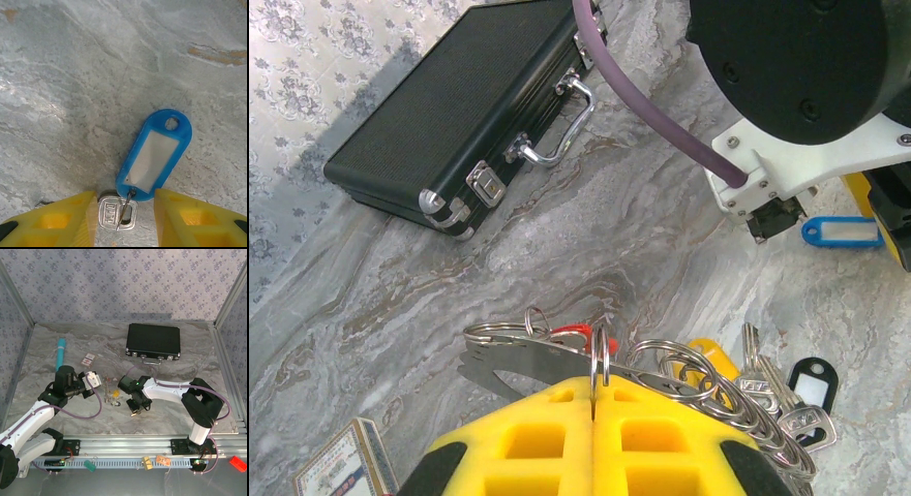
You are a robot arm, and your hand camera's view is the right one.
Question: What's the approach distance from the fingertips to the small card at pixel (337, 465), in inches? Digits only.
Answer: 4.6

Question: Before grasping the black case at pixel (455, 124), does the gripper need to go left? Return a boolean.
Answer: true

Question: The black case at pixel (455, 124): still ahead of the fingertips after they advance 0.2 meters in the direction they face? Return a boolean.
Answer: true

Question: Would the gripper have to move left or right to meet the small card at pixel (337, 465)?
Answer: left

